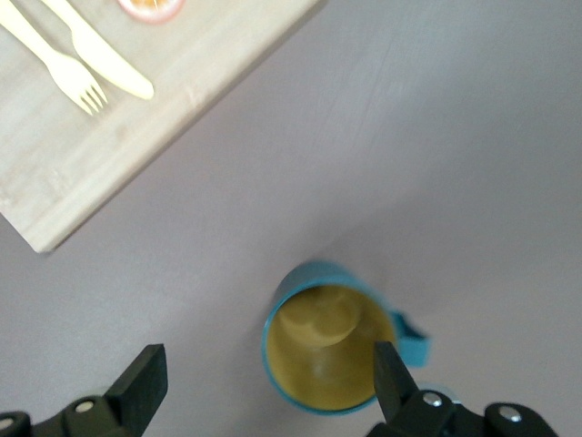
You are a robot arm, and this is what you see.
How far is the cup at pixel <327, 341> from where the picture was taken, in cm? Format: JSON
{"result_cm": 29.2}

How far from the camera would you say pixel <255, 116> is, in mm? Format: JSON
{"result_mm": 297}

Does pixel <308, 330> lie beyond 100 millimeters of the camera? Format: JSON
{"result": true}

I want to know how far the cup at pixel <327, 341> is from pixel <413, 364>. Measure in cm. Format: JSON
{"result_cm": 7.1}

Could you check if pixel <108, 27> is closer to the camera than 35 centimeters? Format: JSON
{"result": true}

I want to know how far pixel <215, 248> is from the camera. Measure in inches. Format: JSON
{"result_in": 11.8}

